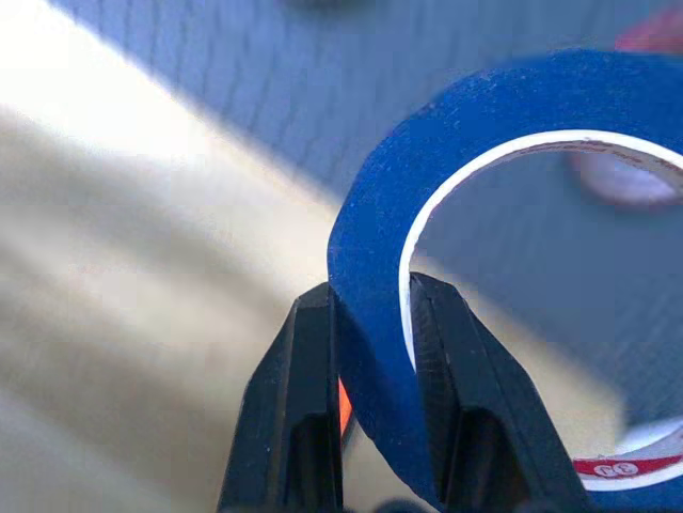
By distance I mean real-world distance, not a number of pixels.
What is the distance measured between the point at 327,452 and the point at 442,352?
0.025 m

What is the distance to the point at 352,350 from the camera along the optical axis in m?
0.091

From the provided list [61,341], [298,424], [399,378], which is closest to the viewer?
[298,424]

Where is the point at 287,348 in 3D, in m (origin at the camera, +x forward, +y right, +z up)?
(0.073, -0.008, -0.016)

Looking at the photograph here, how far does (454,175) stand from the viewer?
9.5 centimetres

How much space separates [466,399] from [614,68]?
8.3 centimetres

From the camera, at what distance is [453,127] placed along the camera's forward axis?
97 mm

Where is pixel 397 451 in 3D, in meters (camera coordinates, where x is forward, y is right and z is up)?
(0.086, 0.013, -0.040)

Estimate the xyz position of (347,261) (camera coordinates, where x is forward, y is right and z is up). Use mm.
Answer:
(94, 3, -1)

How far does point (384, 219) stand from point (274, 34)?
23.5 centimetres

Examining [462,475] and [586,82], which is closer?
[462,475]

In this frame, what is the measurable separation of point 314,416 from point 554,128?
81mm

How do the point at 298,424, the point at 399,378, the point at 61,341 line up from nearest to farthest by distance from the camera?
the point at 298,424, the point at 399,378, the point at 61,341

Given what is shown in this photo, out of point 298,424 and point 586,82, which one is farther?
point 586,82

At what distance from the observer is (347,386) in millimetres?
92

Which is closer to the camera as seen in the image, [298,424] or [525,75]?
[298,424]

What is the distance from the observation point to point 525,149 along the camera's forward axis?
97 mm

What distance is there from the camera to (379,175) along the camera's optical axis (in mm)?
97

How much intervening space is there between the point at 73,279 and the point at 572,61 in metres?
0.260

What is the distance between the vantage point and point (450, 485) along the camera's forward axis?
0.068 m

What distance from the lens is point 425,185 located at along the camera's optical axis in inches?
3.75

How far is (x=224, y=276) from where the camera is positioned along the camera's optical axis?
0.935ft
